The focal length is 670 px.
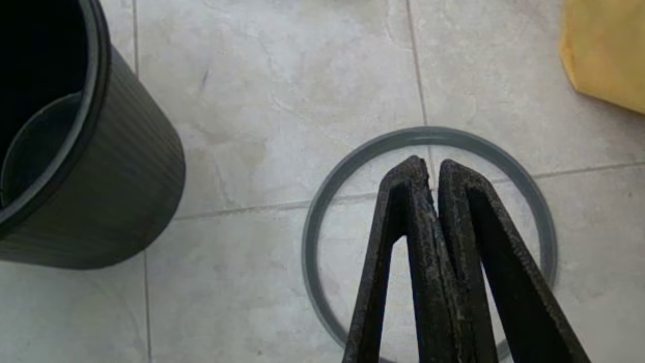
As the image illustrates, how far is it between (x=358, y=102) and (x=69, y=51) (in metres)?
0.288

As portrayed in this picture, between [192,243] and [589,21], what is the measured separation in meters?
0.458

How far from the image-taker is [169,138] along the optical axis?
2.144ft

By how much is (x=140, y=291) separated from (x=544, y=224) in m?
0.417

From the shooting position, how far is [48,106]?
2.429ft

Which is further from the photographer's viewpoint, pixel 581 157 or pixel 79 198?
pixel 581 157

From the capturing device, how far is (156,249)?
0.700 m

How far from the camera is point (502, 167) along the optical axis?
680mm

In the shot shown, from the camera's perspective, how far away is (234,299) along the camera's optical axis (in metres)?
0.678

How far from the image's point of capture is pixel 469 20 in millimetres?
723

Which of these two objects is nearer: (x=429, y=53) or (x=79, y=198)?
(x=79, y=198)

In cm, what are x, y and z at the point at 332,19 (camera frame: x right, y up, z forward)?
(1.2, 17.8, 73.9)

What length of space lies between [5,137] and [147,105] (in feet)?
0.760

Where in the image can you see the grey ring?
(328, 197)

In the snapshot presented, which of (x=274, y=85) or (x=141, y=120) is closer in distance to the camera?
(x=141, y=120)

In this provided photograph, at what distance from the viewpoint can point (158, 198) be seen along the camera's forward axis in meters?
0.644

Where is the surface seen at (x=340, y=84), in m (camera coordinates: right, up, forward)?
(0.021, 0.104, 0.722)

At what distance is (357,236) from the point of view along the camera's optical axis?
68.1 cm
